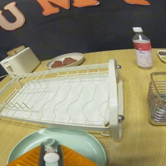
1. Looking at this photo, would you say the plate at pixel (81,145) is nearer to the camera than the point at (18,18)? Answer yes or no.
yes
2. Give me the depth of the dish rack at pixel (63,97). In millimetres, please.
398 millimetres
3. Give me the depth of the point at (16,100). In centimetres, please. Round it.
46 centimetres
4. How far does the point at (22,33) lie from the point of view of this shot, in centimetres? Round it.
76 centimetres
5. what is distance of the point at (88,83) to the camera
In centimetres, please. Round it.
43 centimetres
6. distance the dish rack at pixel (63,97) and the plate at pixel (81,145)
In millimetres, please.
197 millimetres
